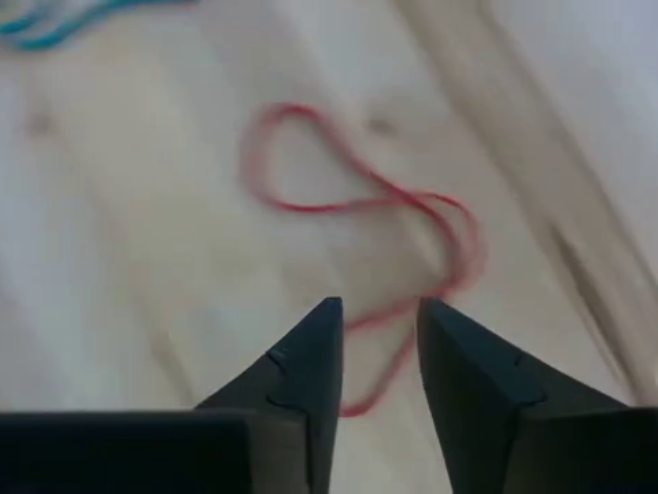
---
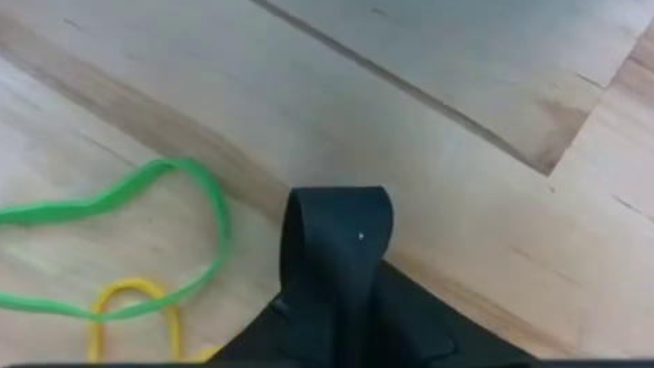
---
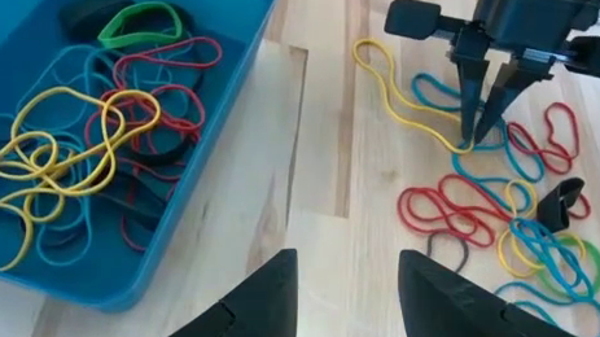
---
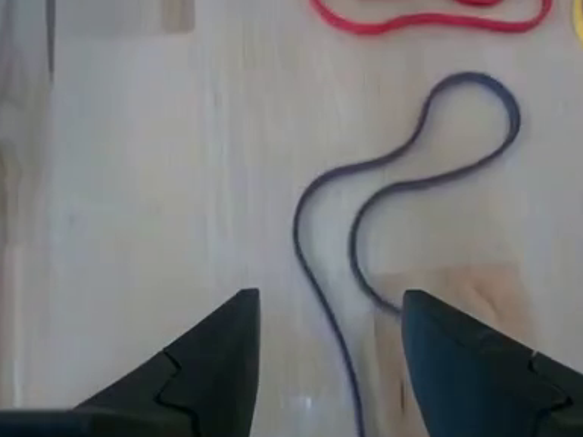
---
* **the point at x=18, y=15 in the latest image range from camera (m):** 0.153
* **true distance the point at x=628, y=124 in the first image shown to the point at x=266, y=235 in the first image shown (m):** 0.119
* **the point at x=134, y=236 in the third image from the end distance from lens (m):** 0.113
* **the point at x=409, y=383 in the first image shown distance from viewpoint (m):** 0.146
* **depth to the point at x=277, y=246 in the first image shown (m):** 0.150
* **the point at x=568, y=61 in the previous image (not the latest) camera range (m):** 0.310
